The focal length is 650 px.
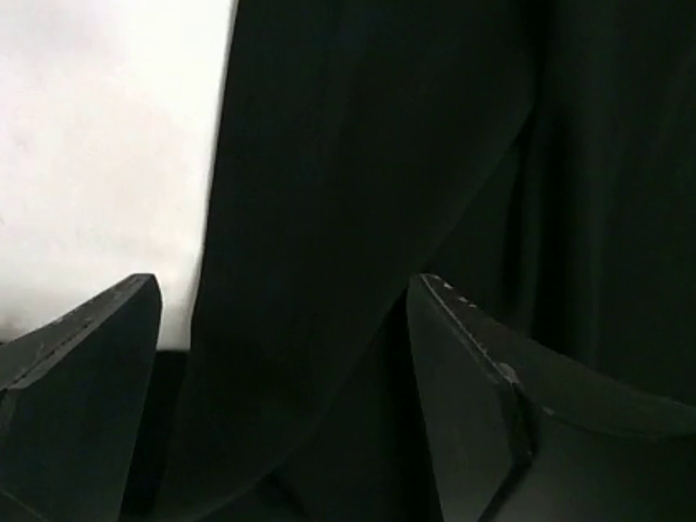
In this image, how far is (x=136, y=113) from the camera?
0.653 ft

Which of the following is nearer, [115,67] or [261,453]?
[115,67]

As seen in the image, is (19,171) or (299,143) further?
(299,143)

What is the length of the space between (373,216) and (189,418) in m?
0.092

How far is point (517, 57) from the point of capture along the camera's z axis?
9.23 inches

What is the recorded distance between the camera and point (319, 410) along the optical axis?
0.749ft

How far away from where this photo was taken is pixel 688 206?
26.7 centimetres

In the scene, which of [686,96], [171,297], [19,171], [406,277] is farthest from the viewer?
[686,96]

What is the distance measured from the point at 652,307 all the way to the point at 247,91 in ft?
0.596

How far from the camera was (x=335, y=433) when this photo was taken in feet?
0.763

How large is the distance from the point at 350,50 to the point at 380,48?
11 millimetres

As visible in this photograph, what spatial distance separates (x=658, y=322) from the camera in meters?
0.271

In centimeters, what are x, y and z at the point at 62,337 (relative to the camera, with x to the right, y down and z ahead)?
(-4.6, 1.2, 10.0)

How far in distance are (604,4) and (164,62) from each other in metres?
0.165

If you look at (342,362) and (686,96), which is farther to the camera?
(686,96)

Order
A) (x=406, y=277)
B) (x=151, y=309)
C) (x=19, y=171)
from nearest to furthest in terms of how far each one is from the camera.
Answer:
(x=151, y=309) → (x=19, y=171) → (x=406, y=277)

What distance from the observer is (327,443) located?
232 millimetres

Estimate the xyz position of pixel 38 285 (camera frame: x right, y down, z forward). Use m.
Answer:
(-0.097, 0.008, 0.196)

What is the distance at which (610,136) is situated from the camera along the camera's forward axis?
25.2cm

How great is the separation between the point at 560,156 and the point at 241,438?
15.4cm

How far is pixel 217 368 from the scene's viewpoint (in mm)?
216

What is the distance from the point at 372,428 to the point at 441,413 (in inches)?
4.91

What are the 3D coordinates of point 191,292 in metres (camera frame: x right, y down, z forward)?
(-0.052, 0.010, 0.212)
